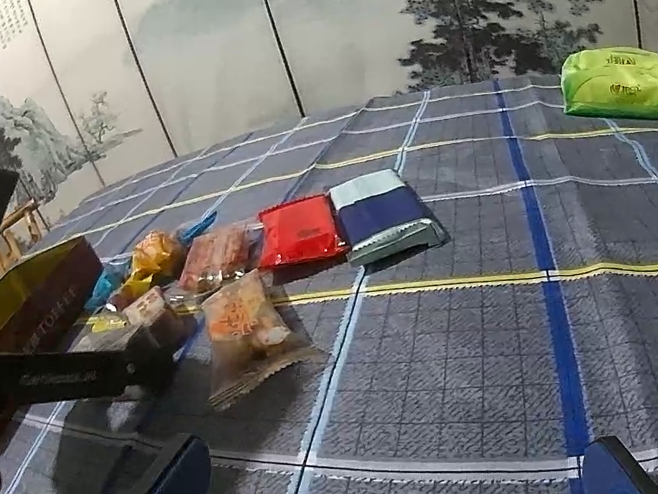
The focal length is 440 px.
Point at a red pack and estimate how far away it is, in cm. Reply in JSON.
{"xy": [299, 228], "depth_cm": 30.3}
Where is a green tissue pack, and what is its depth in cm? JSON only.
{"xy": [602, 82], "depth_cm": 36.7}
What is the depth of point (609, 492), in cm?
8.9
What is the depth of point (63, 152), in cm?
138.5
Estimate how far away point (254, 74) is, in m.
1.115
